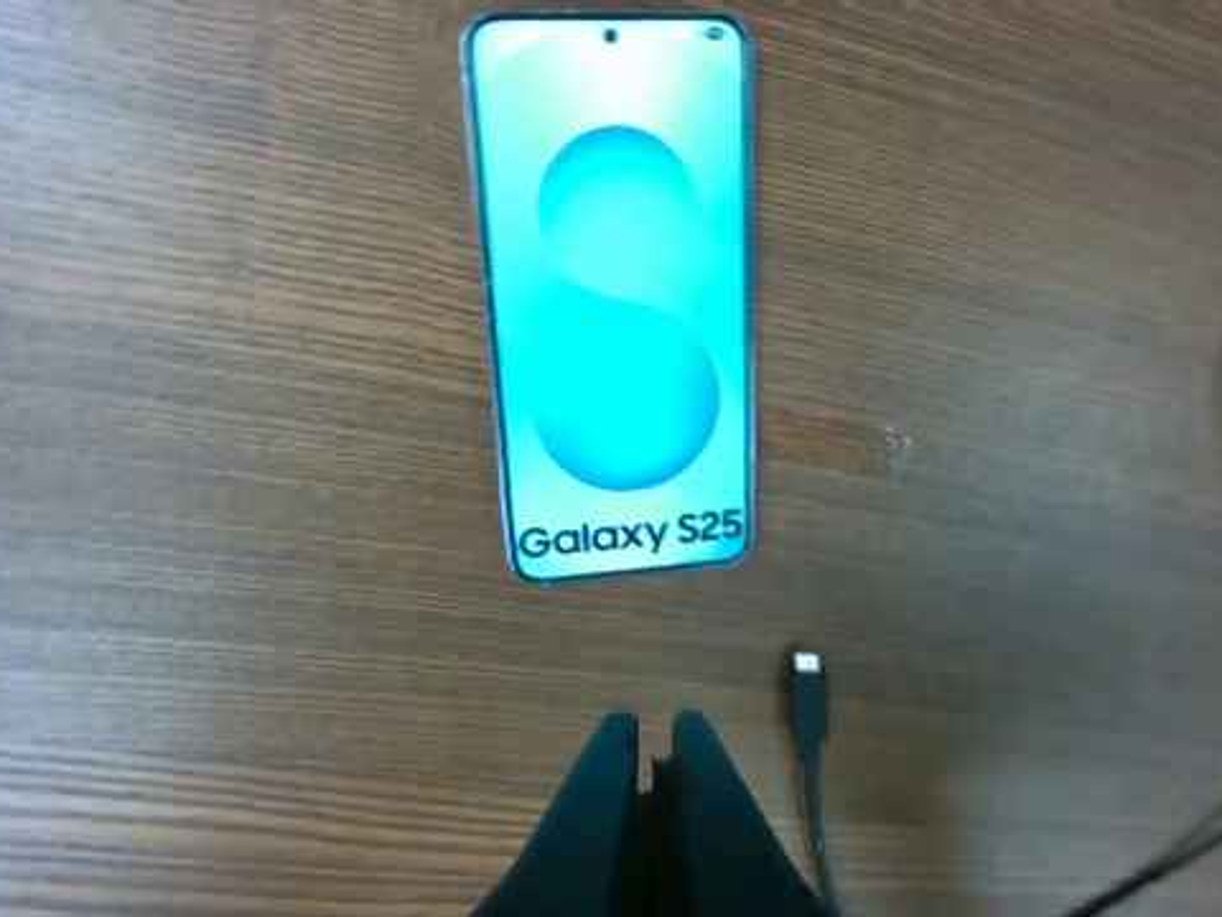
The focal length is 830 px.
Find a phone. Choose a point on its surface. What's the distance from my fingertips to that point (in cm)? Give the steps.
Where the fingertips would meet: pixel (654, 753), depth ~ 9.5 cm
Phone: pixel (607, 92), depth ~ 20.1 cm
Forward = object depth - fingertip depth = 20.1 - 9.5 = 10.6 cm
Right of the fingertips ~ -1.3 cm
Down from the fingertips ~ -12.4 cm
Straight-line distance = sqrt(forward**2 + right**2 + down**2) = sqrt(10.6**2 + (-1.3)**2 + (-12.4)**2) = 16.4 cm
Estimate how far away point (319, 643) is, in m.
0.23
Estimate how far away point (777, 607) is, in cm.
25.8
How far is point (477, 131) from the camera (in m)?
0.20
